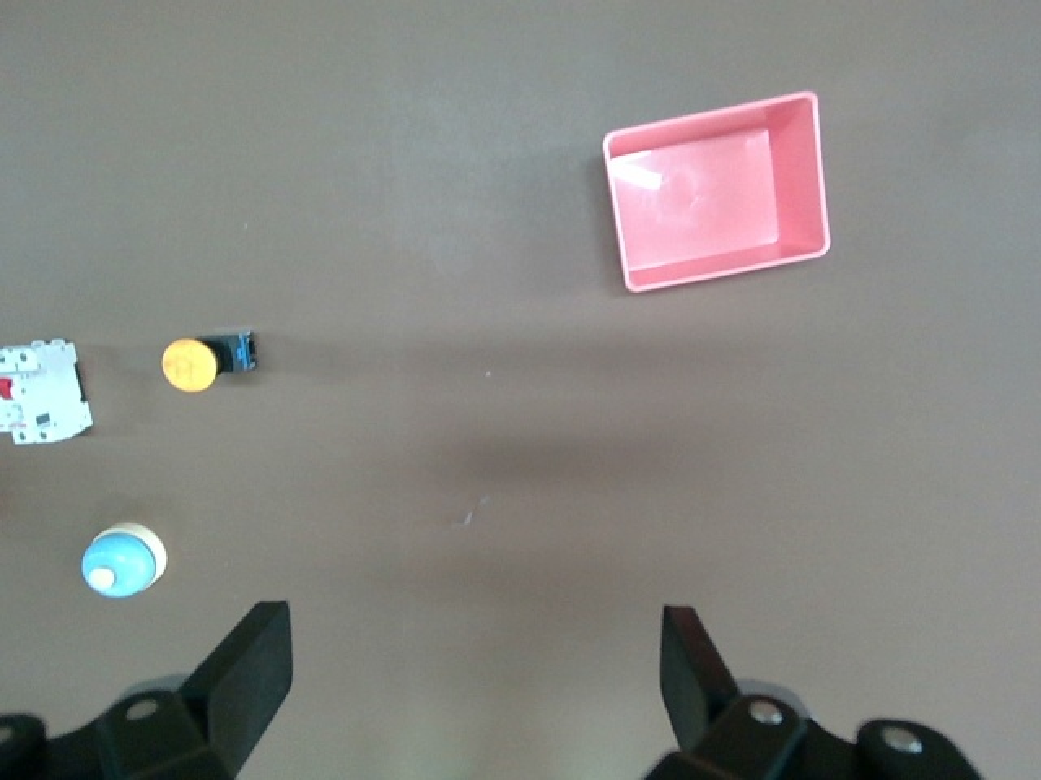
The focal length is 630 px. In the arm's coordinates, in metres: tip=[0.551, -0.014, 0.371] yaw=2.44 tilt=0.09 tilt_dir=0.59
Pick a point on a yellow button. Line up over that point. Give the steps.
Yellow button: at (189, 361)
Where the gripper would land: (518, 372)
Error right in the picture ~ -0.239 m
Error up in the picture ~ 0.024 m
Picture right, in the arm's axes = (cos(yaw), sin(yaw)) = (cos(2.44), sin(2.44)) = (-0.764, 0.645)
Picture up, in the arm's axes = (-sin(yaw), cos(yaw)) = (-0.645, -0.764)
Move = error right * picture right + error up * picture up = -0.239 * (-0.764, 0.645) + 0.024 * (-0.645, -0.764) = (0.167, -0.172) m
Target = tip + move = (0.551, -0.014) + (0.167, -0.172) = (0.718, -0.186) m
Distance to move = sqrt(0.167**2 + (-0.172)**2) = 0.240 m
Lined up before the move (within 0.02 m)? 0.240 >= 0.02, so no
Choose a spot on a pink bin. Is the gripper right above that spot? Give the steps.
Pink bin: at (718, 190)
Where the gripper would land: (518, 372)
Error right in the picture ~ 0.159 m
Error up in the picture ~ 0.145 m
Picture right, in the arm's axes = (cos(yaw), sin(yaw)) = (cos(2.44), sin(2.44)) = (-0.764, 0.645)
Picture up, in the arm's axes = (-sin(yaw), cos(yaw)) = (-0.645, -0.764)
Move = error right * picture right + error up * picture up = 0.159 * (-0.764, 0.645) + 0.145 * (-0.645, -0.764) = (-0.215, -0.008) m
Target = tip + move = (0.551, -0.014) + (-0.215, -0.008) = (0.336, -0.022) m
Distance to move = sqrt((-0.215)**2 + (-0.008)**2) = 0.215 m
Lined up (within 0.02 m)? 0.215 >= 0.02, so no
